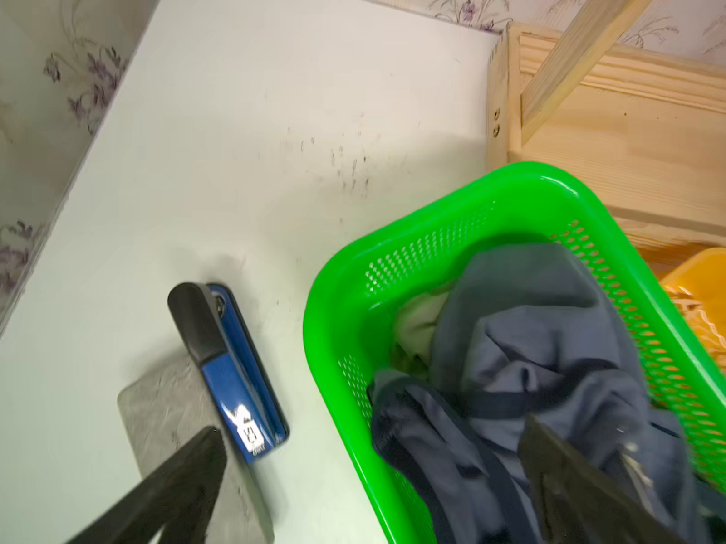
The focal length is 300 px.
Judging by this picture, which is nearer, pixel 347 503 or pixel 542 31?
pixel 347 503

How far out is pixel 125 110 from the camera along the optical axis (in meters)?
0.349

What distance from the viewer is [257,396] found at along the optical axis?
256 mm

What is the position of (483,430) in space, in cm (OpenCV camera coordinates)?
(8.0, 9.8, 19.8)

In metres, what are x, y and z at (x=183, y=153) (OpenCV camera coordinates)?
(-0.195, -0.122, 0.342)

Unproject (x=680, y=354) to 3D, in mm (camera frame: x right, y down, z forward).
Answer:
(238, 58, 218)

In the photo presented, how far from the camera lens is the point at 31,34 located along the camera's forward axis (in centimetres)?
31.2

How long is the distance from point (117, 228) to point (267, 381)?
0.690 feet

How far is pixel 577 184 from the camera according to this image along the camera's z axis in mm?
243

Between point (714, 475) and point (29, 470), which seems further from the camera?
point (29, 470)

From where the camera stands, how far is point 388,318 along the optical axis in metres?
0.307

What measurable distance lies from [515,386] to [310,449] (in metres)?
0.183

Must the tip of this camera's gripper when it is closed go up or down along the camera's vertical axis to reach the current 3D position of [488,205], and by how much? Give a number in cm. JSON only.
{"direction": "up", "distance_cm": 10.3}

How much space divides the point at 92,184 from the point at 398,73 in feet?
1.197

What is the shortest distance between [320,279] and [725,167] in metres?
0.548

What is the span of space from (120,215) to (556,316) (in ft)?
1.340

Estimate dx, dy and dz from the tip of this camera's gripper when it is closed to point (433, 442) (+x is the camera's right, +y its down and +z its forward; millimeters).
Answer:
(41, 52, 98)

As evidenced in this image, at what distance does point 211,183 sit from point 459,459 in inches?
13.11

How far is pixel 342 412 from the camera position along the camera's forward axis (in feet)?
0.636

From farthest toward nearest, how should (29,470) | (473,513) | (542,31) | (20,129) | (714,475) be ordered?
(542,31)
(20,129)
(29,470)
(714,475)
(473,513)

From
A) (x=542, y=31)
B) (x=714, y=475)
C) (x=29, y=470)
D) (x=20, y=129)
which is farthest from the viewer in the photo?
(x=542, y=31)

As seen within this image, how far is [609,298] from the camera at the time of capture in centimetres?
23.6

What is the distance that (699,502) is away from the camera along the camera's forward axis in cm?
19.0

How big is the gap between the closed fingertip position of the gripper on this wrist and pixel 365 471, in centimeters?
11.2

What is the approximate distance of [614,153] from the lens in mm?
373

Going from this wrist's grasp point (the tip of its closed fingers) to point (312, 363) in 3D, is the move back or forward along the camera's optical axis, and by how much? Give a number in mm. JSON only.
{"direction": "forward", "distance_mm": 107}

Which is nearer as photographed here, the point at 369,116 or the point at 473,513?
the point at 473,513
